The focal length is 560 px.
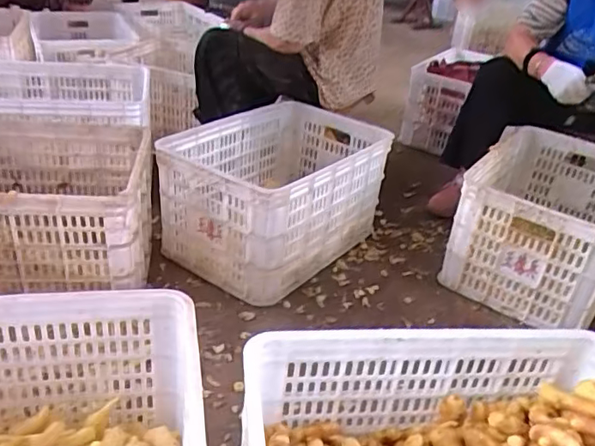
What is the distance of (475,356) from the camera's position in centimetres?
79.5

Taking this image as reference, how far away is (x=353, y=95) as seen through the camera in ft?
5.243

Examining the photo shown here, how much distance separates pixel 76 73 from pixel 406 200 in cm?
100.4

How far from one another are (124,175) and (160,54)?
2.607ft

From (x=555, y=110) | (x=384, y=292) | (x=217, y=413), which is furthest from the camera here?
(x=555, y=110)

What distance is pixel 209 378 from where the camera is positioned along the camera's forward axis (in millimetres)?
1026

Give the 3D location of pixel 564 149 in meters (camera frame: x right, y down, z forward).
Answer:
(0.753, -0.207, 1.584)

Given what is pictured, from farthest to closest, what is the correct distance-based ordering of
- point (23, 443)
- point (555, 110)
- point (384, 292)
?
point (555, 110) → point (384, 292) → point (23, 443)

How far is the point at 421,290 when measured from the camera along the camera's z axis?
133.5 cm

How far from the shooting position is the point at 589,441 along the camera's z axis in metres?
0.746

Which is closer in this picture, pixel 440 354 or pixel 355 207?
pixel 440 354

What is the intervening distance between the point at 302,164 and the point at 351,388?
2.981 feet

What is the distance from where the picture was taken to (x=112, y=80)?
1531 millimetres

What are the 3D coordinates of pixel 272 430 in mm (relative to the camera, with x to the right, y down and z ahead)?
(-34, 287, 775)

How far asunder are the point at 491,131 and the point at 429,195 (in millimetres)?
257

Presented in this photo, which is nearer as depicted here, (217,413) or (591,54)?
(217,413)

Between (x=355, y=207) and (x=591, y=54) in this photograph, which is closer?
(x=355, y=207)

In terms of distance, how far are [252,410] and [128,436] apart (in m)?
0.243

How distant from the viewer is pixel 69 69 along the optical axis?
150.3 cm

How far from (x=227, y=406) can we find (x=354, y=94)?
968mm

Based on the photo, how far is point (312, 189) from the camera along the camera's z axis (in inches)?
46.51

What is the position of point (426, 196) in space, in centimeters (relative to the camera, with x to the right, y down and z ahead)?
(39.3, -8.0, 171.2)

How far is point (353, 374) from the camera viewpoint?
78.3 cm
